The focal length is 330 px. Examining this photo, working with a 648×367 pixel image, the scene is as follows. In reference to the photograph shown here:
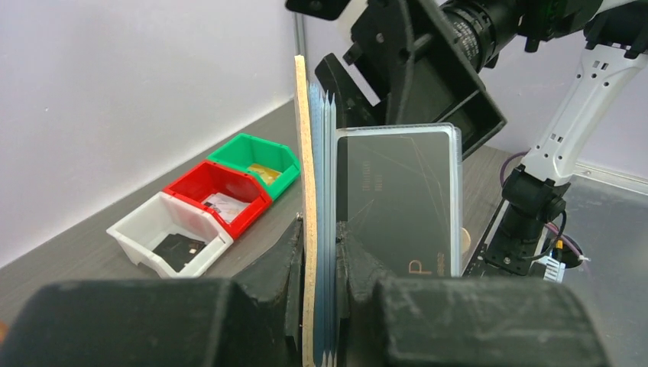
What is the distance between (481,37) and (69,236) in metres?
0.806

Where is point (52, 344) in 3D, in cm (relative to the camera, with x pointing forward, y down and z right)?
(3.0, 1.5, -2.5)

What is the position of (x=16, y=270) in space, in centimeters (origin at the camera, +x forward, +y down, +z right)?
(61.7, 15.9, -58.0)

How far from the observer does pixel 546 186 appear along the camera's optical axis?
0.500 meters

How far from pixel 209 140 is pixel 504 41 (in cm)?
83.1

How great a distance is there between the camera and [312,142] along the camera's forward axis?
0.114 m

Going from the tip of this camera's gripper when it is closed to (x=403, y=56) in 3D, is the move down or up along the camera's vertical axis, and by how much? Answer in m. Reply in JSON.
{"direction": "up", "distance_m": 0.086}

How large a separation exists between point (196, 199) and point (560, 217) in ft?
2.430

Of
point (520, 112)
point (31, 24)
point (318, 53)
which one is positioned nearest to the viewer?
point (31, 24)

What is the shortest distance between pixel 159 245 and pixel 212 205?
0.431 feet

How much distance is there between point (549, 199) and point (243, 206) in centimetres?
55.7

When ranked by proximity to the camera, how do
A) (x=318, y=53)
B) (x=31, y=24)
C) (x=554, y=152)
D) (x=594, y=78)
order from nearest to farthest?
(x=594, y=78), (x=554, y=152), (x=31, y=24), (x=318, y=53)

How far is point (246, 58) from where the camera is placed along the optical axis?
93.3cm

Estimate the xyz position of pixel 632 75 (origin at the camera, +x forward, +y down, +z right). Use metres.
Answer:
(0.411, -0.138, 0.387)

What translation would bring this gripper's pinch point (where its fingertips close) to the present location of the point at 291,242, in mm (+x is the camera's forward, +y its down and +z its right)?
(-39, 1, -8)

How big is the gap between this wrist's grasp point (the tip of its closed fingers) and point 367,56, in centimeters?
13.3

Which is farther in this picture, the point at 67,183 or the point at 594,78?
the point at 67,183

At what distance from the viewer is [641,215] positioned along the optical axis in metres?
0.636

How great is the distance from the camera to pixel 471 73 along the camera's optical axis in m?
0.172

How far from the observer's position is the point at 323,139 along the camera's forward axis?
0.118 meters

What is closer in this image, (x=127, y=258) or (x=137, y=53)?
(x=127, y=258)

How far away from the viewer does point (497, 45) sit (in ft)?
0.748

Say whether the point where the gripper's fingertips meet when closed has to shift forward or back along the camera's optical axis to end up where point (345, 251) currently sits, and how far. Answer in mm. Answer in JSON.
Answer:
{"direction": "back", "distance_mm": 48}

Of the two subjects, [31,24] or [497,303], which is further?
[31,24]

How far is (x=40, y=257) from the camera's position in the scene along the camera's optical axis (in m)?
0.640

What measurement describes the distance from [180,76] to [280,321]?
0.862 metres

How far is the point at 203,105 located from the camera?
2.871 feet
